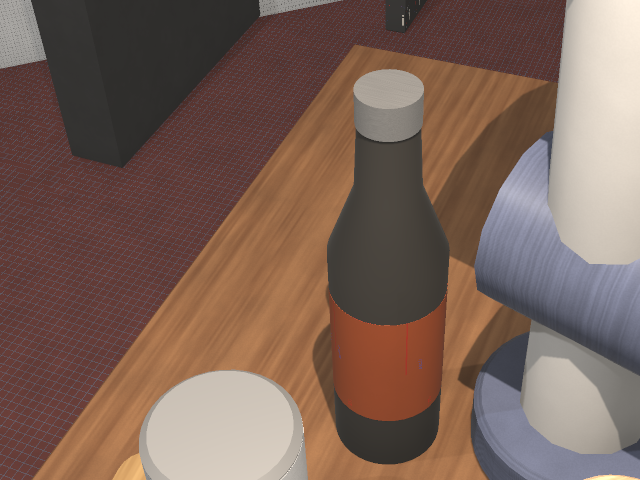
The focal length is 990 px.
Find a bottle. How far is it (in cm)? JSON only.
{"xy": [388, 281], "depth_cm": 45.9}
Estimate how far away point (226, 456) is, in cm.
43.1
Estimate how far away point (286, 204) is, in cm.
72.4
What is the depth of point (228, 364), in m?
0.613
